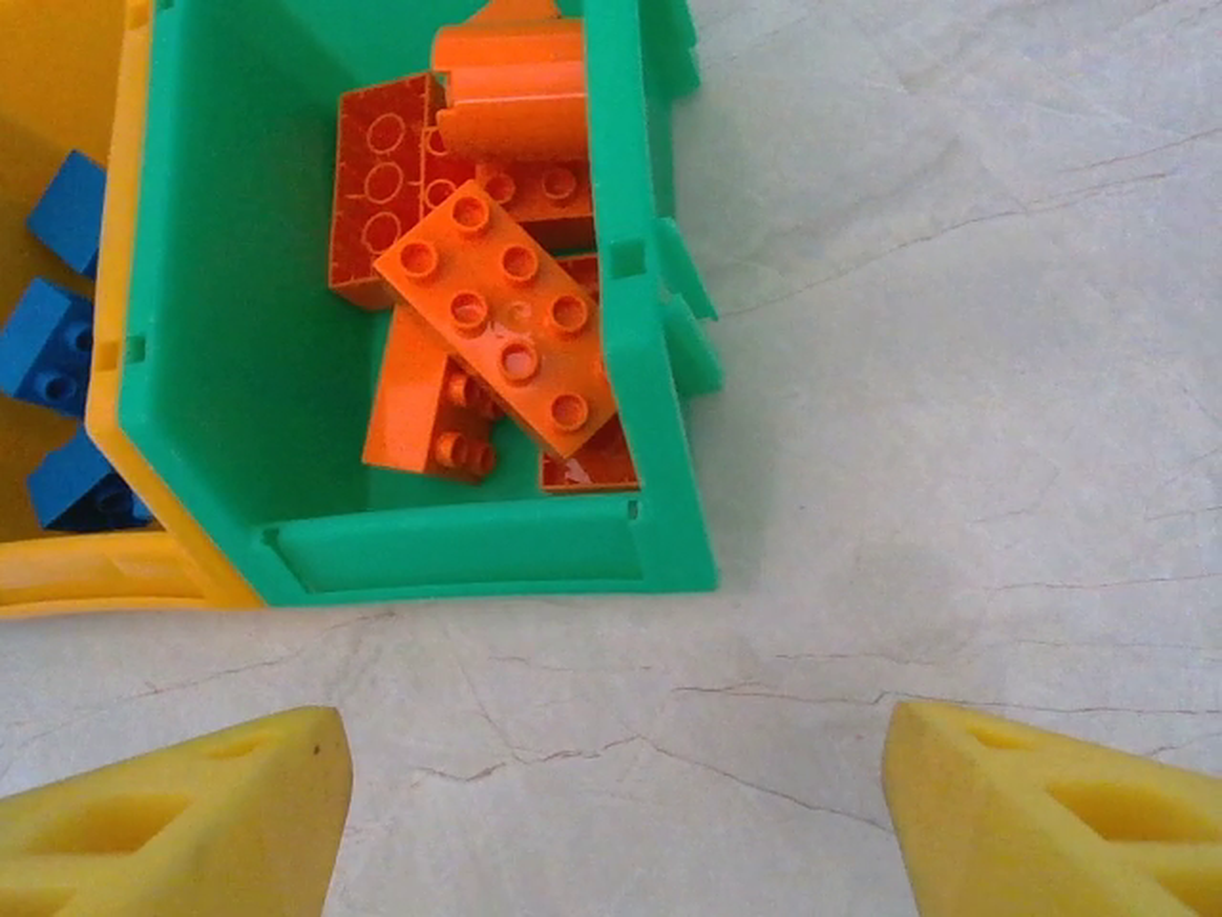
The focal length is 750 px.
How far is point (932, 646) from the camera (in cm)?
17.4
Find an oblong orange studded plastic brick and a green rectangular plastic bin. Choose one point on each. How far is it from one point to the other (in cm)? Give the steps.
Oblong orange studded plastic brick: pixel (482, 281), depth ≈ 17.1 cm
Green rectangular plastic bin: pixel (252, 367), depth ≈ 18.4 cm
Offset across the image ≈ 6.2 cm
Depth offset = 18.4 − 17.1 = 1.3 cm
Straight-line distance = √(offset across the image² + depth offset²) = √(6.2² + 1.3²) = 6.3 cm
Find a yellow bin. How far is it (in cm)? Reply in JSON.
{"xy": [73, 56], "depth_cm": 23.1}
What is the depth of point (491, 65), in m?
0.170
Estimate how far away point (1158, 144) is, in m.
0.174
